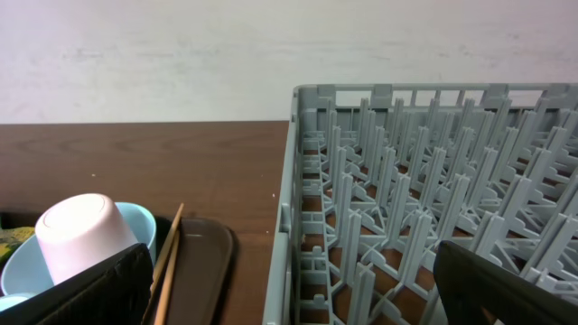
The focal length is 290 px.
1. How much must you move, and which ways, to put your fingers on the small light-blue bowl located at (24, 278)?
Left by 228 millimeters, down by 127 millimeters and forward by 114 millimeters.
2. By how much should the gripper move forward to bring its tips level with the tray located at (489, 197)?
236 millimeters.
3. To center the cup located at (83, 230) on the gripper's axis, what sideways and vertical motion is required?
Left by 160 millimeters and down by 73 millimeters.
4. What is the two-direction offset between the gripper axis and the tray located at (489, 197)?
Right by 247 millimeters and down by 117 millimeters.
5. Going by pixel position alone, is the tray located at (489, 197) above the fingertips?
Yes.
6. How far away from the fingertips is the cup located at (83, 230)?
208 millimeters.
